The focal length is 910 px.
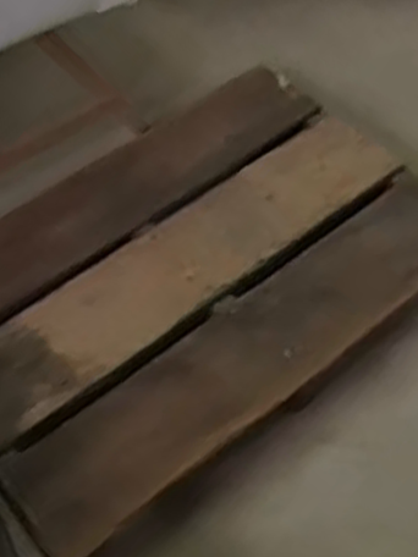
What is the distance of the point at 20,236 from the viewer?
1752mm

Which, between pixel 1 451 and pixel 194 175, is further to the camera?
pixel 194 175

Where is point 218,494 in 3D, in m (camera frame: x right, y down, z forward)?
(0.014, 0.354, 1.534)

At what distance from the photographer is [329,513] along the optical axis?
4.947 ft

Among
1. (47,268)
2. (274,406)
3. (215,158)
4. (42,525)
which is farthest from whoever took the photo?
(215,158)

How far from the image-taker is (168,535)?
4.933ft

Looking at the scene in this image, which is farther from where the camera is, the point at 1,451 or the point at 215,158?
the point at 215,158

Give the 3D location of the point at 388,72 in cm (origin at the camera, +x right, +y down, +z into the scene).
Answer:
(46.0, -53.1, 234.7)

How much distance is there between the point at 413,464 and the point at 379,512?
10.6 cm

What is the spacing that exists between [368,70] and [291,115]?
0.495 meters

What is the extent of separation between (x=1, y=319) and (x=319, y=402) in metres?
0.597

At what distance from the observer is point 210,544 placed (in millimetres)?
1493

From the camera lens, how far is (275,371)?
1561 millimetres

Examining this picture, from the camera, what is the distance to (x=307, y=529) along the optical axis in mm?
1491

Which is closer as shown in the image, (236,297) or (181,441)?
(181,441)

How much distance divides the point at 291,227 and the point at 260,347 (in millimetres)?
280

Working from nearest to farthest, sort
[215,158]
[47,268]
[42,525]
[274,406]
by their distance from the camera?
[42,525] < [274,406] < [47,268] < [215,158]

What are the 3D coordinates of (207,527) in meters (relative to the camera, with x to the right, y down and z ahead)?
(-0.005, 0.401, 1.508)

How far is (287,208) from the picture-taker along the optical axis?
1776 mm

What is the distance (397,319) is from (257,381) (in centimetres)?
33.2

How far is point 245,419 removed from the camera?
1.518 meters

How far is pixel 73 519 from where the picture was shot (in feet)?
4.569

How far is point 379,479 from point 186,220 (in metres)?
0.597
